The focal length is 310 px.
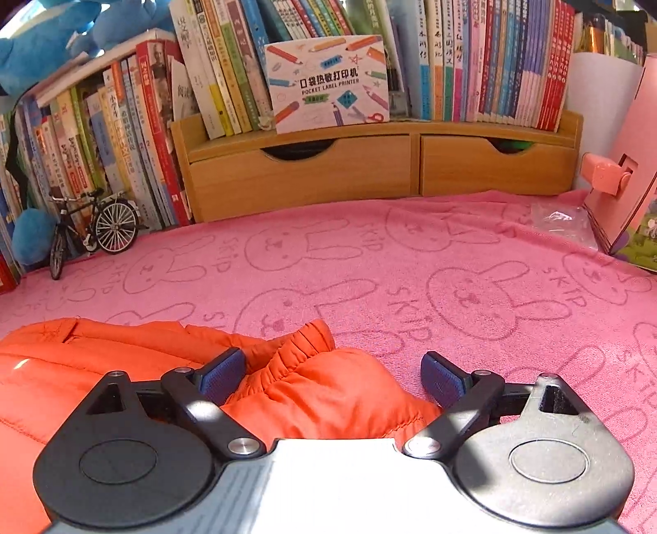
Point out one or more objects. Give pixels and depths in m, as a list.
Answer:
- books (493,62): 0.259 m

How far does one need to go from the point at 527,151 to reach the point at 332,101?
230 millimetres

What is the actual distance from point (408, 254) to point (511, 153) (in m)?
0.199

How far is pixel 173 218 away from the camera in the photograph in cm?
34.4

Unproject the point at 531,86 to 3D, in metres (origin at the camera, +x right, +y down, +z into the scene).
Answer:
(0.250, -0.252, 0.273)

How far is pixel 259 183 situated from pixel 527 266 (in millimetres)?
260

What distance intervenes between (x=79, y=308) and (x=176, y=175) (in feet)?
0.567

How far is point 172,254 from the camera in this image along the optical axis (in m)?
0.279

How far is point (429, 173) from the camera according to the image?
0.299 m

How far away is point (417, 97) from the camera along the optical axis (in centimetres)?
28.4

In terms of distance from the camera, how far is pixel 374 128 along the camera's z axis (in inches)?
10.77

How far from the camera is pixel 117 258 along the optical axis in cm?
29.1

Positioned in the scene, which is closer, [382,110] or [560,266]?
[560,266]

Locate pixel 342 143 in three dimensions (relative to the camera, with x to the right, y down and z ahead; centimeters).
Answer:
(0.7, -13.5, 27.8)

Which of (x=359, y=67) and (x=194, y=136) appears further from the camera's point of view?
(x=194, y=136)

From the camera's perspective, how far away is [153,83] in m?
0.216

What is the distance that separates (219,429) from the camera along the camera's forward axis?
61 mm

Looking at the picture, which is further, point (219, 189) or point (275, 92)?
point (219, 189)
